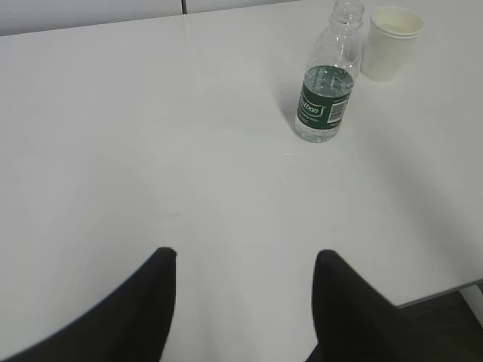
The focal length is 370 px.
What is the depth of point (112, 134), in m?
0.474
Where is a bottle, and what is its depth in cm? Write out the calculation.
Position in the image: (326, 83)
Edge pixels: (308, 62), (356, 78)
Size in the image = √((356 − 308)² + (78 − 62)²) = 51 px
Physical size ≈ 5.5 cm
Distance = focal length × physical size ÷ size in the image = 370 × 5.5 ÷ 51 = 39.9 cm
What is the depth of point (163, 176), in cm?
43.4
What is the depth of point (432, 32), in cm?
65.5
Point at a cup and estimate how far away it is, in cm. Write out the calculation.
Position in the image: (391, 43)
Edge pixels: (368, 34), (409, 54)
Size in the image = √((409 − 368)² + (54 − 34)²) = 46 px
Physical size ≈ 6.4 cm
Distance = focal length × physical size ÷ size in the image = 370 × 6.4 ÷ 46 = 51.5 cm
